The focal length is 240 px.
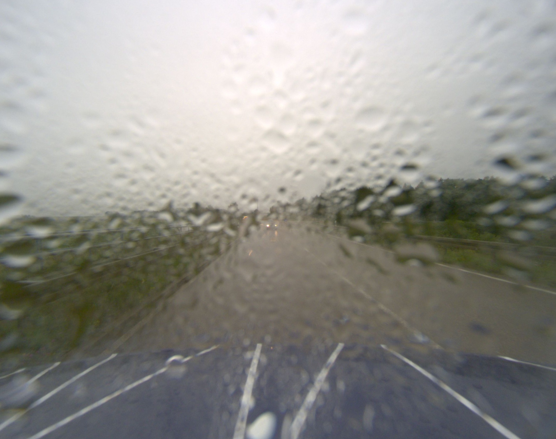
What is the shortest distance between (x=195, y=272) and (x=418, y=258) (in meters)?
8.55

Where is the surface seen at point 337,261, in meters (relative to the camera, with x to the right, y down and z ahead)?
(2.24, 1.62, 9.48)

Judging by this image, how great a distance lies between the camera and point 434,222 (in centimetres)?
8374

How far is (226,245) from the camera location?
14486 millimetres

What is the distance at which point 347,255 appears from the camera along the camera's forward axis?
35.9 feet

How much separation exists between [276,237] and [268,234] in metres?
4.35

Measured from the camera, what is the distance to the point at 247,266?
8560 mm

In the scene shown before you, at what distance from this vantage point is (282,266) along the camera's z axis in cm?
867

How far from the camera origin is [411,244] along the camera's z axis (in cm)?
1145

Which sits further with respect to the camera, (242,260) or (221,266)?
(242,260)

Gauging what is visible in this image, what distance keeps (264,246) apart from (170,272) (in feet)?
28.9

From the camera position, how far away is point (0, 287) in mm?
5460

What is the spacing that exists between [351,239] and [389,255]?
7853 mm

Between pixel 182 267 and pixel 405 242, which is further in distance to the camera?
pixel 405 242

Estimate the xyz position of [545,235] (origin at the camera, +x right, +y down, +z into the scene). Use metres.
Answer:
(73.73, 4.43, 73.01)

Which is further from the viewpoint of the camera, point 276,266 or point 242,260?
point 242,260

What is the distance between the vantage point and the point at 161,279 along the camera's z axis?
5.75m

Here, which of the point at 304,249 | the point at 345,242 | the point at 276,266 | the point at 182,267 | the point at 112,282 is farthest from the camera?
the point at 345,242

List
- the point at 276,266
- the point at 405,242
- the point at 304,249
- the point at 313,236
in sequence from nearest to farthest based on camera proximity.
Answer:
the point at 276,266, the point at 405,242, the point at 304,249, the point at 313,236

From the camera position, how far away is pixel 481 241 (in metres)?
14.4

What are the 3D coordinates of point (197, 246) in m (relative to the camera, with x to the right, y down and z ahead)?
(-3.38, 1.12, 9.76)

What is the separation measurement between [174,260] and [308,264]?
478 centimetres

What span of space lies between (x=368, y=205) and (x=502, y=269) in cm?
2435
